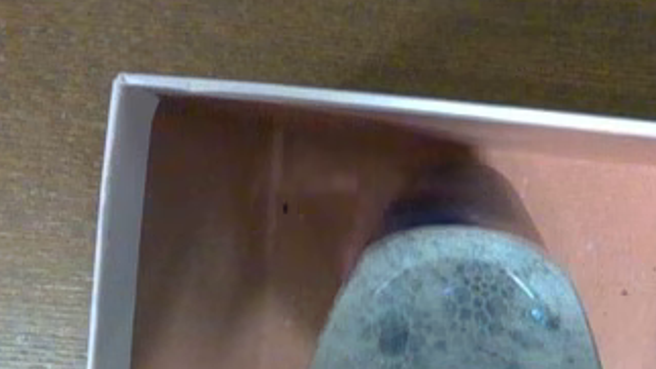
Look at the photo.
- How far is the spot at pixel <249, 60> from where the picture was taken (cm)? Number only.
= 21.0
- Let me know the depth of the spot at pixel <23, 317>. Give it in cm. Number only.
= 22.8
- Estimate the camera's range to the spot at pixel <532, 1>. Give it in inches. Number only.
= 7.5
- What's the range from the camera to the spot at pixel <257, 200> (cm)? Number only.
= 19.8
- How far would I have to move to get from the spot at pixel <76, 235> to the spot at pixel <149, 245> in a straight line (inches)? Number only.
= 4.2
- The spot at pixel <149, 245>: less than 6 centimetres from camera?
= No
